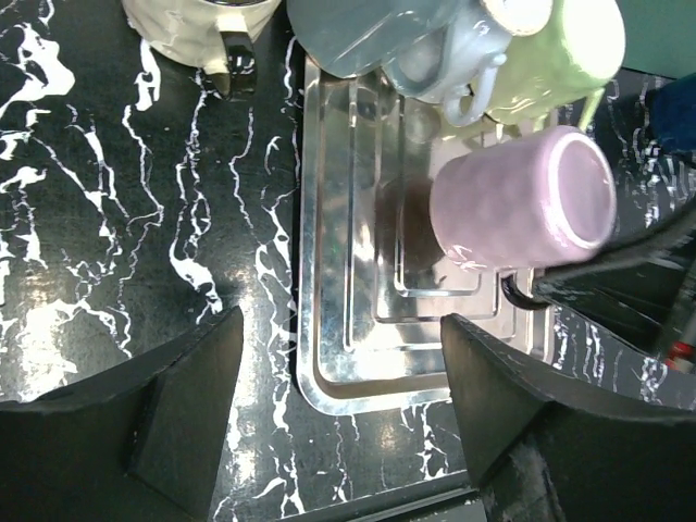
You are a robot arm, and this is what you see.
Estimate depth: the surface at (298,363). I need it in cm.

~29.4 centimetres

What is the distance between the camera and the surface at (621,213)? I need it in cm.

~47.0 centimetres

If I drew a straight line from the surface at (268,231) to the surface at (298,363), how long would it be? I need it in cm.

~9.4 centimetres

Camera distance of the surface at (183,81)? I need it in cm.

~26.8 centimetres

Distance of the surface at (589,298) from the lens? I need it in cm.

~26.4 centimetres

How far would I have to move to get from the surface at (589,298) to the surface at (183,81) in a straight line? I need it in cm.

~29.2 centimetres

